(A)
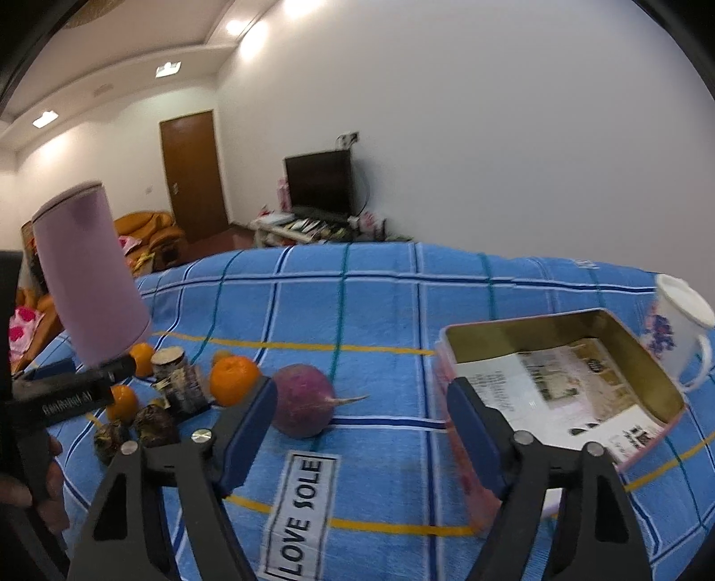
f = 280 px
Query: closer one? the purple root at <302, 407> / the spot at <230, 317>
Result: The purple root at <302, 407>.
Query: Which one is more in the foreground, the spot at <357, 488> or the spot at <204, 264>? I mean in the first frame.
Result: The spot at <357, 488>.
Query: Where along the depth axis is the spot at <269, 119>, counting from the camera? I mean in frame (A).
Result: 2156 millimetres.
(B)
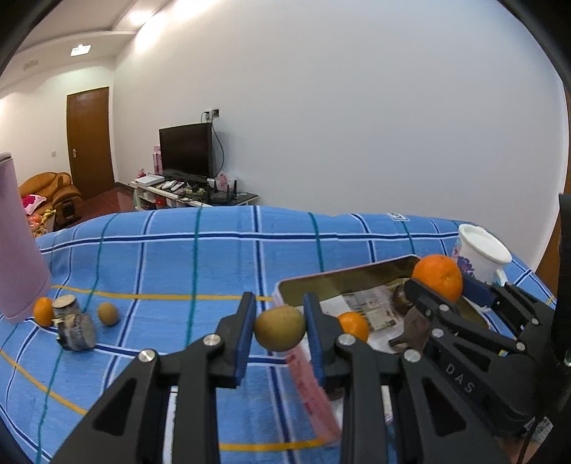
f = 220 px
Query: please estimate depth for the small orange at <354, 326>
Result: 174 millimetres.
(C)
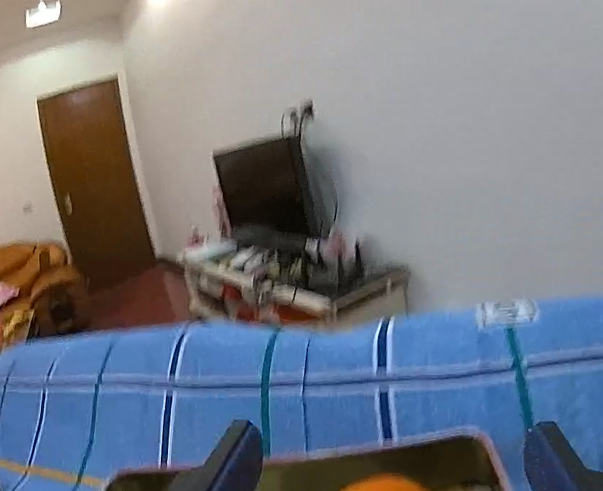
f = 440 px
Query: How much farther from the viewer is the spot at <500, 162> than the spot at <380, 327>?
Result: 861 millimetres.
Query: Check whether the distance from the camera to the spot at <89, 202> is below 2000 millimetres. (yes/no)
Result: No.
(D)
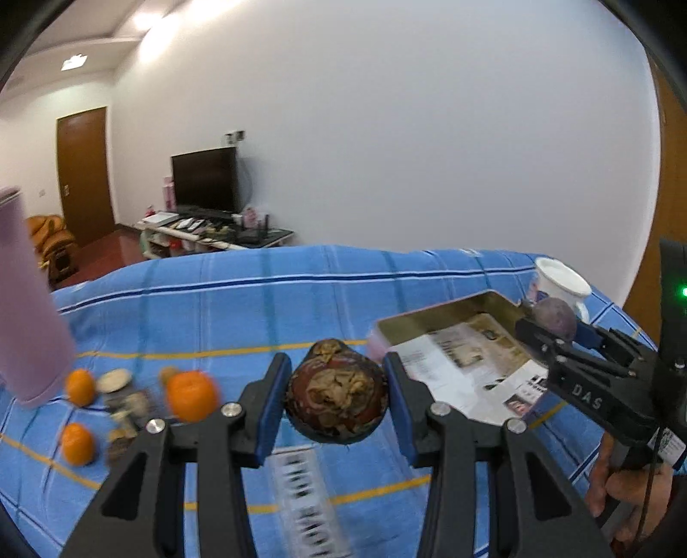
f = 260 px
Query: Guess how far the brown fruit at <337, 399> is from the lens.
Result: 90 millimetres.
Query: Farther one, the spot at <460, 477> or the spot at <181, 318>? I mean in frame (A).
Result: The spot at <181, 318>.
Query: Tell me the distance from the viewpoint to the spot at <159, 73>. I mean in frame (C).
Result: 3272 millimetres.
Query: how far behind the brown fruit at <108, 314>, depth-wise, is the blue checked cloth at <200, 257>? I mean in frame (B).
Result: 84 millimetres.
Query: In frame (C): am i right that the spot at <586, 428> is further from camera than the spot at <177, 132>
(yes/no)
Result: No.
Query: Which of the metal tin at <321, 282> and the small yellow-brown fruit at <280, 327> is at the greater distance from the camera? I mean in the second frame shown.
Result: The metal tin.
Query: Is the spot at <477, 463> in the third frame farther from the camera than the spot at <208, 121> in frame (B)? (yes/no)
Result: No.
